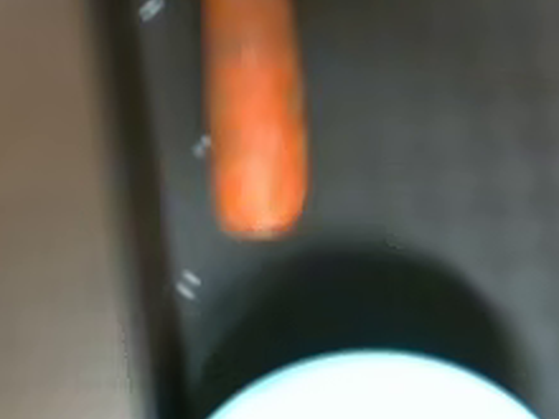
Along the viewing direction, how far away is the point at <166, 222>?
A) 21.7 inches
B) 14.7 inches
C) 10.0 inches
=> C) 10.0 inches
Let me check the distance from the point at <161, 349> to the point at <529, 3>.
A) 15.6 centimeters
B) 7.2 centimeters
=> A) 15.6 centimeters
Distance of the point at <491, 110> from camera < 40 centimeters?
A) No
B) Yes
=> B) Yes
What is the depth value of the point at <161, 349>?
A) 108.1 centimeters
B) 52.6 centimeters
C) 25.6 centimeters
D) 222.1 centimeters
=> C) 25.6 centimeters
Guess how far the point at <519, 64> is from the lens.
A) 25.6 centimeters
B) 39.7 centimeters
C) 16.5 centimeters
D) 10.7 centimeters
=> A) 25.6 centimeters
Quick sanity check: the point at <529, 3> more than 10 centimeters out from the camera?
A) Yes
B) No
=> A) Yes
